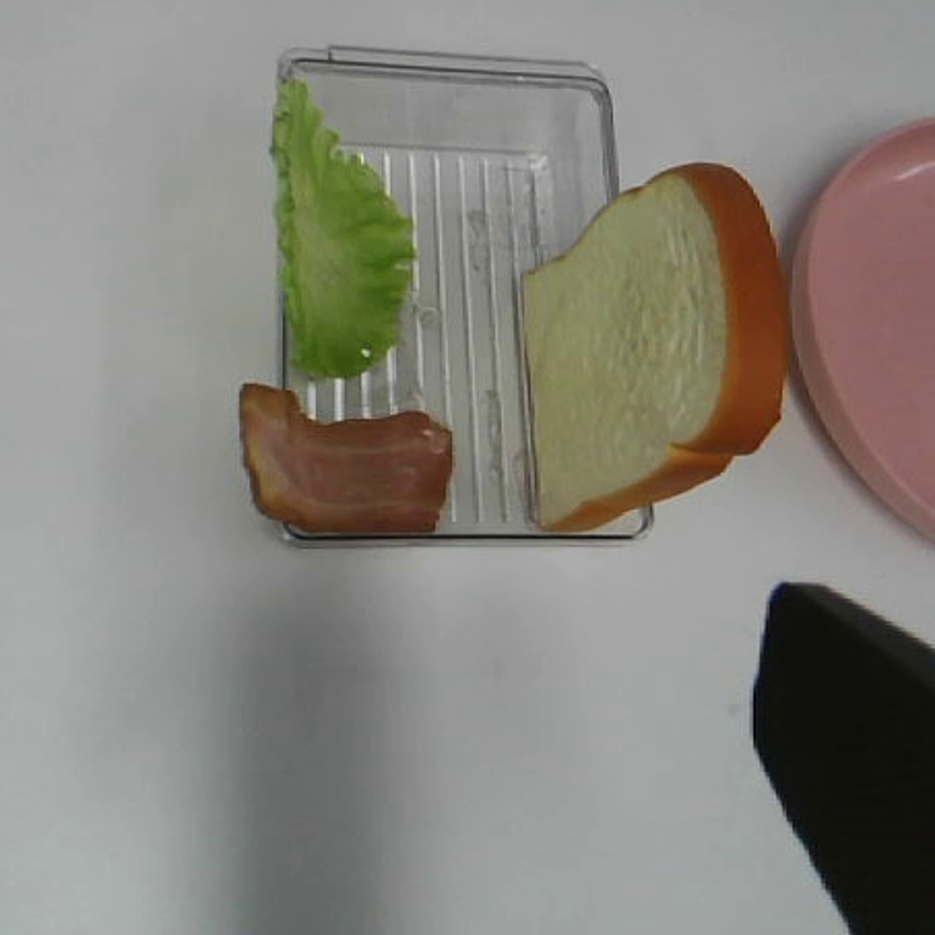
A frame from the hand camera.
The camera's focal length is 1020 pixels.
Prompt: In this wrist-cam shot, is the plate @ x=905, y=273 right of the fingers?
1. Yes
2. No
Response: 1

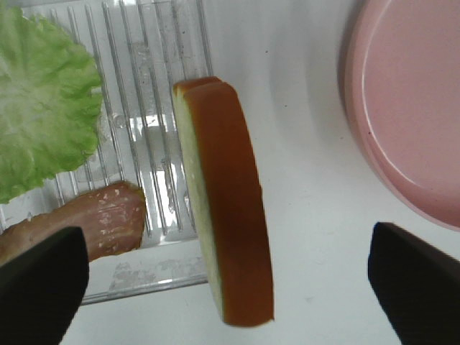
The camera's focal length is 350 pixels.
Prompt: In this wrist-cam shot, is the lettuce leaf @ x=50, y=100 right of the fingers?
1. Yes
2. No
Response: 2

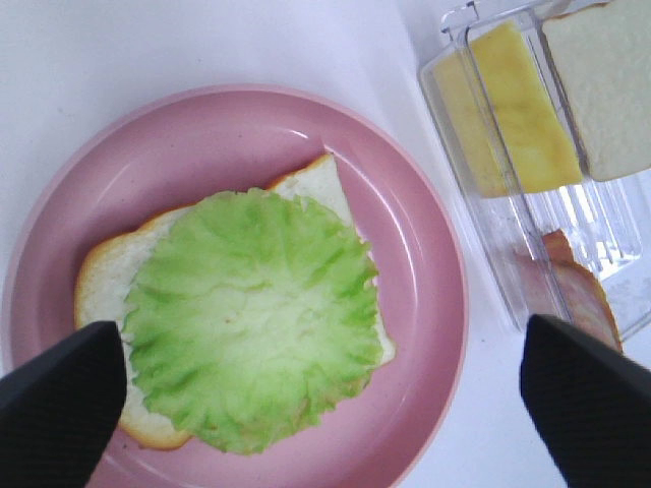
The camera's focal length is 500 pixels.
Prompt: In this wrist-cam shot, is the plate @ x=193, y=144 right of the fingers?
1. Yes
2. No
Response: 2

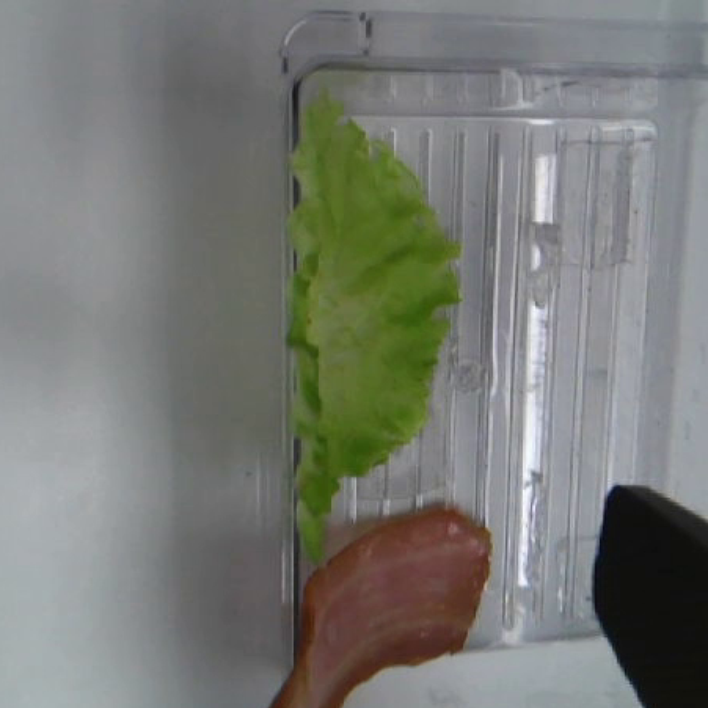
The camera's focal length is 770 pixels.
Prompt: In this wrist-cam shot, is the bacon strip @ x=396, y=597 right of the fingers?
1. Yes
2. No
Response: 1

